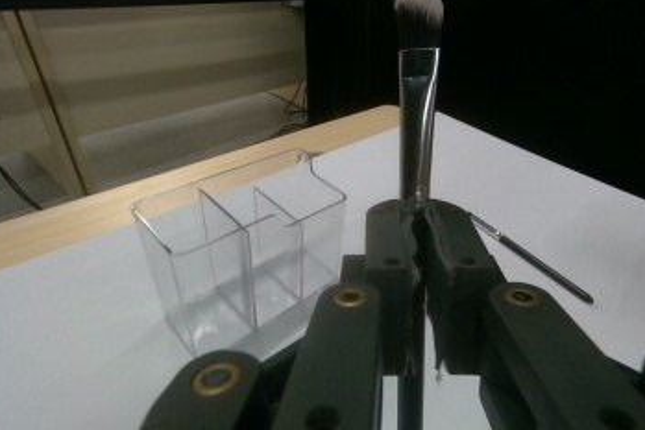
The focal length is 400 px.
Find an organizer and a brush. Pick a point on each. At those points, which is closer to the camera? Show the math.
Organizer: pixel (241, 231), depth ≈ 23.0 cm
Brush: pixel (420, 87), depth ≈ 10.0 cm
Comparison: 10.0 < 23.0
Answer: brush
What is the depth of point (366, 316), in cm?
6.7
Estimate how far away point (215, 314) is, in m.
0.25
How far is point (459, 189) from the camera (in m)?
0.49
